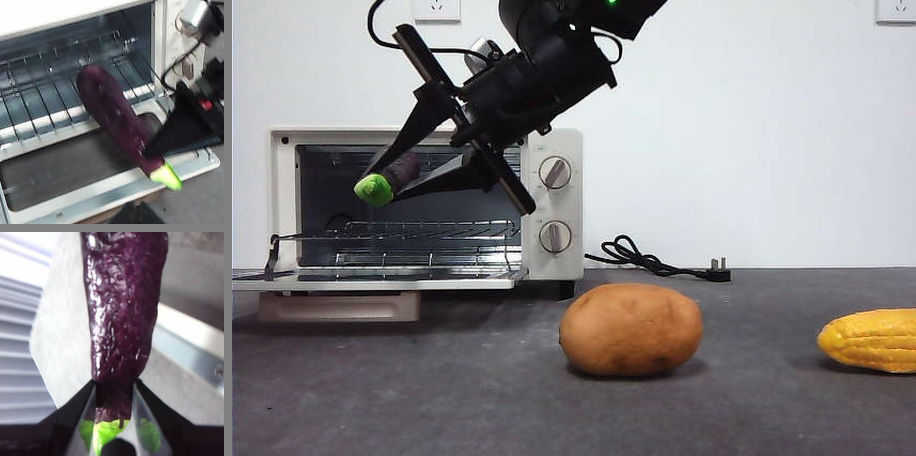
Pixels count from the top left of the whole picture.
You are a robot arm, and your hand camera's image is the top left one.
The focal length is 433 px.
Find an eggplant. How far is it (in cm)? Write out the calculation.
Pixel: (114, 117)
Edges: (112, 139), (142, 120)
Span in pixels = √((142 - 112)² + (139 - 120)²) = 36 px
Physical span ≈ 4.2 cm
Distance from the camera = focal length · physical span / span in pixels = 433 · 4.2 / 36 = 50.5 cm
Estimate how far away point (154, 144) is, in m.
0.454
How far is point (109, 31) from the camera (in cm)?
72.3
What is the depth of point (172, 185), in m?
0.489
